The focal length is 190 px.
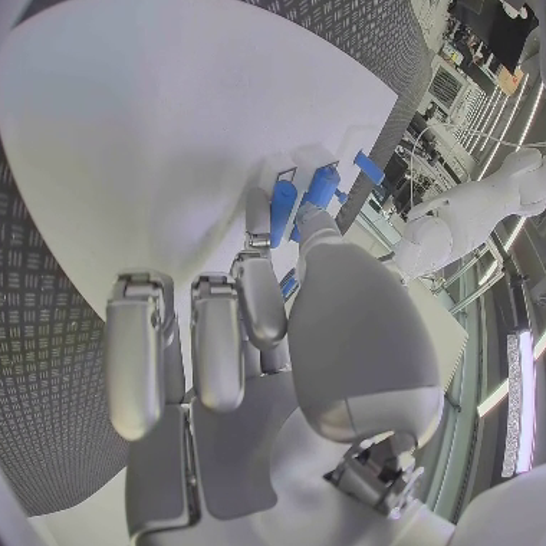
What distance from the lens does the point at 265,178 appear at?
0.117 m

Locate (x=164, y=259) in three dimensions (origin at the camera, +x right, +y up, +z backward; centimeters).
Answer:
(-6.0, 0.5, -9.9)

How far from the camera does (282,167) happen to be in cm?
11.2

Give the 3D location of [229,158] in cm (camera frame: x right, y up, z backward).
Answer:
(-2.3, 4.6, -9.1)

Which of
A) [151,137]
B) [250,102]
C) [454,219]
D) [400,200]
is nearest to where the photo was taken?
[151,137]

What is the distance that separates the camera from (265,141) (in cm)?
10.1

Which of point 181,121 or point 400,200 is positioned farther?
point 400,200

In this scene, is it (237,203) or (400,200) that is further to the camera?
(400,200)

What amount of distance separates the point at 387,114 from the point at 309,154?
214 mm

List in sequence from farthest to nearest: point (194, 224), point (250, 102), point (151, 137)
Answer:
point (194, 224) > point (250, 102) > point (151, 137)

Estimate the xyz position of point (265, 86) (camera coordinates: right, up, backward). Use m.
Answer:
(-0.005, 0.071, -0.076)

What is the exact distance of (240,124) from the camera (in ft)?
0.269

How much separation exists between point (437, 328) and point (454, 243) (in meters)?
1.138

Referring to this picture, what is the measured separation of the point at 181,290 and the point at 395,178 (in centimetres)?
197.5

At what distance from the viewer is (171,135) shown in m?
0.062

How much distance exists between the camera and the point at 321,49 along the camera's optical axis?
0.260 ft

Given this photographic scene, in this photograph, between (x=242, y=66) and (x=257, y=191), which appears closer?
(x=242, y=66)

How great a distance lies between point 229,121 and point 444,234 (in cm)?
38.2

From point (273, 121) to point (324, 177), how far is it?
55 mm

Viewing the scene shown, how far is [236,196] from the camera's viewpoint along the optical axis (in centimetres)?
11.4

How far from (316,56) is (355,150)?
160 mm

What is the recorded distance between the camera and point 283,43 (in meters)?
0.065

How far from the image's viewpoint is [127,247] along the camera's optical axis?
0.076 m
